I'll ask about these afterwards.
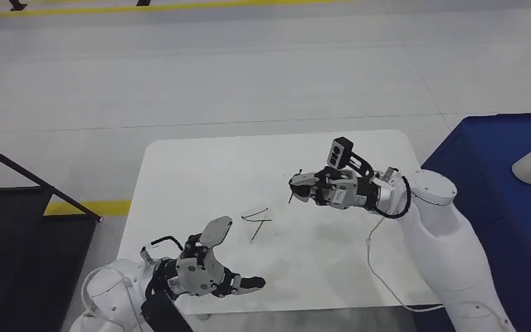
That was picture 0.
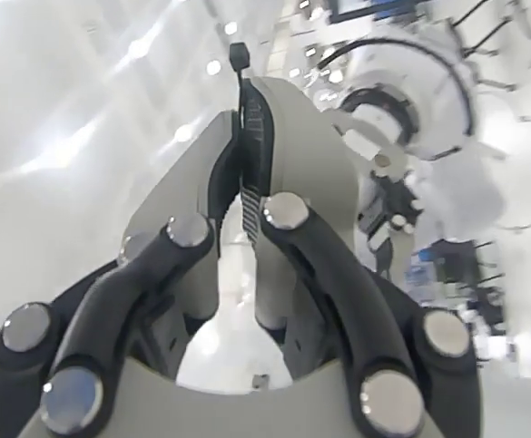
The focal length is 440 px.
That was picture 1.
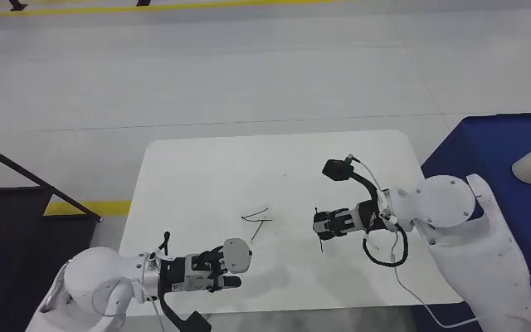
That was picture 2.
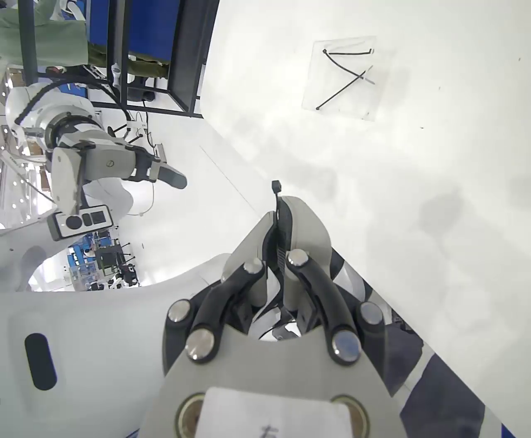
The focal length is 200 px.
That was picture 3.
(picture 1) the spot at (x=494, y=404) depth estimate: 16.9 in
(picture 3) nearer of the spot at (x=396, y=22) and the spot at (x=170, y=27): the spot at (x=396, y=22)
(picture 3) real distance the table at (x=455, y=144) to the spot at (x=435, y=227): 4.1 in
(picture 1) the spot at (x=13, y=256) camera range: 142.0 in
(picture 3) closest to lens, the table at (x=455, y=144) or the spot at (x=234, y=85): the table at (x=455, y=144)
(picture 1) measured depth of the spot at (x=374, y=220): 12.0 in
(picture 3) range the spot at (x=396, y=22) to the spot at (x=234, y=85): 13.3 in
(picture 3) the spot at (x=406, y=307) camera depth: 11.5 in
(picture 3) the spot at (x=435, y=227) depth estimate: 10.0 in
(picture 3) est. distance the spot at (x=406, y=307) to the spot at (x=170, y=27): 64.7 in
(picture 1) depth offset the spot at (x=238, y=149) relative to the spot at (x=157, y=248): 1.3 in
